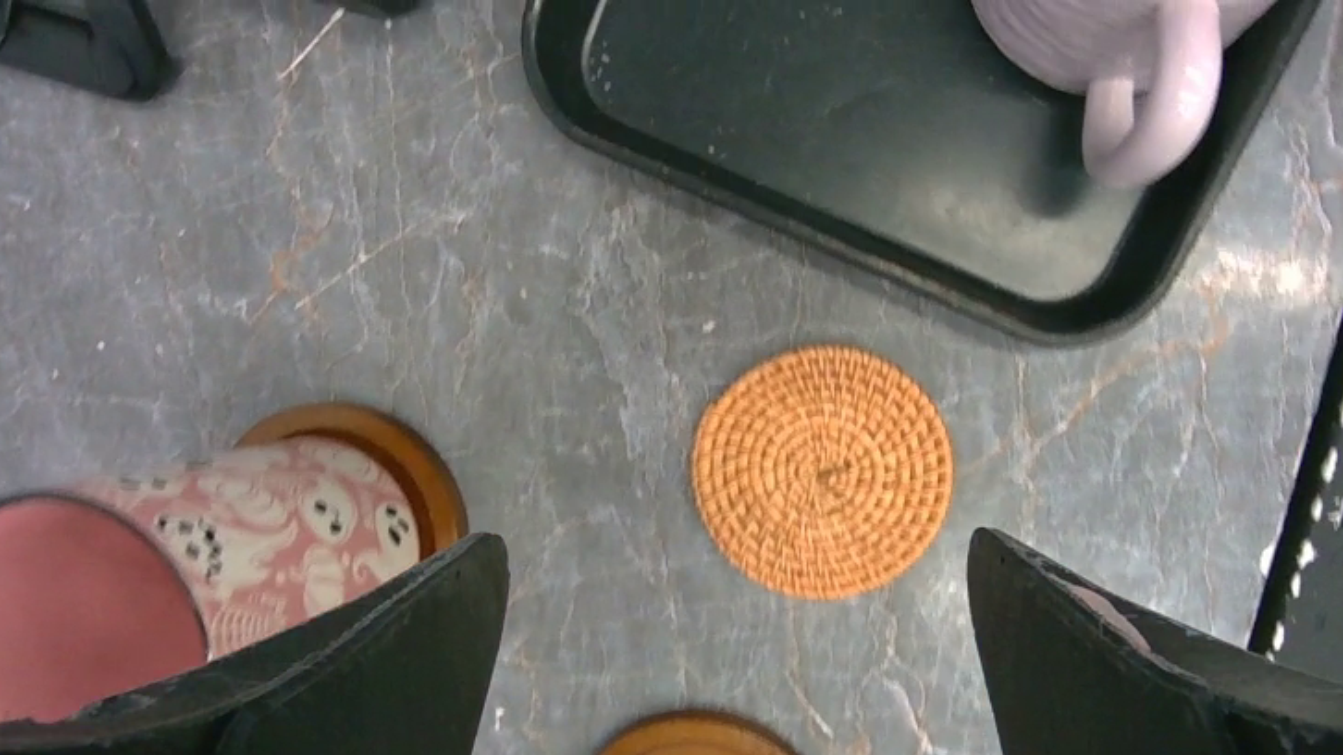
Does the brown coaster near (x=820, y=448) fit in 20 centimeters of space side to side?
A) Yes B) No
Answer: A
So how far is the white cup near (x=1108, y=50) from the brown coaster near (x=820, y=448)?
A) 8 centimeters B) 16 centimeters
Answer: B
Say which is more distant from the camera: the white cup or the brown coaster near (x=820, y=448).
A) the white cup B) the brown coaster
Answer: B
